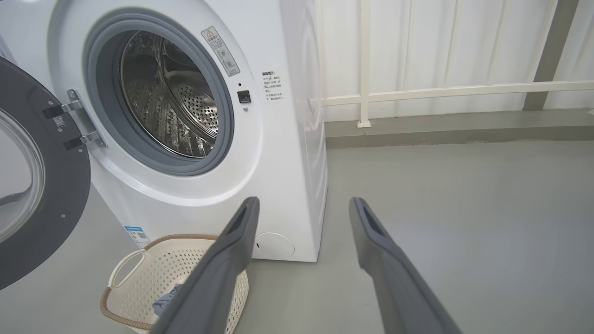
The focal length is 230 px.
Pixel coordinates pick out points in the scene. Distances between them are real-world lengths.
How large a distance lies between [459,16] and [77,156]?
137.3 centimetres

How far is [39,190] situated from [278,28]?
54.6 centimetres

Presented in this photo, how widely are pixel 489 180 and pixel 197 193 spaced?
3.156ft

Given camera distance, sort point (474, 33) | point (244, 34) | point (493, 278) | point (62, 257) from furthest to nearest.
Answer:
point (474, 33)
point (62, 257)
point (493, 278)
point (244, 34)

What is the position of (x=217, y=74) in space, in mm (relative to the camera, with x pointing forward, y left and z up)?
(404, 135, 160)

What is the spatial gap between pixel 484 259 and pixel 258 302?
558 mm

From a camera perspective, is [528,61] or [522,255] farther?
[528,61]

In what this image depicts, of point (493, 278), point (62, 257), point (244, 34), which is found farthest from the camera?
point (62, 257)

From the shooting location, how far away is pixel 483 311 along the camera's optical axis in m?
0.447

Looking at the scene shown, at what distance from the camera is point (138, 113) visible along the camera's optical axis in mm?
579

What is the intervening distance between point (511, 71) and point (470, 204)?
75.5cm

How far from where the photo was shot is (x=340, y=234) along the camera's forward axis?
69.0cm

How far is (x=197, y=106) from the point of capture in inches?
27.57

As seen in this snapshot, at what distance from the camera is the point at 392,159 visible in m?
1.025

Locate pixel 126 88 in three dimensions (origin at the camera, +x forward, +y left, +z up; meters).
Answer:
(0.547, 0.405, 0.188)

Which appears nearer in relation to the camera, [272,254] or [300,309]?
[300,309]

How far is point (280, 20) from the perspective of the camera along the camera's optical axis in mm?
327

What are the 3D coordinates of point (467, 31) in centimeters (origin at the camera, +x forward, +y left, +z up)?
(95.8, -74.3, 57.9)

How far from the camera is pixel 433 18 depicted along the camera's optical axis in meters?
0.963

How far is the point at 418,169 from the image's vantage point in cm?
93.5

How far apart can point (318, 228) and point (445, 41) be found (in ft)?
3.346

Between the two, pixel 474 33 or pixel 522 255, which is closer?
pixel 522 255

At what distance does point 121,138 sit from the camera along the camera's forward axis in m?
0.517
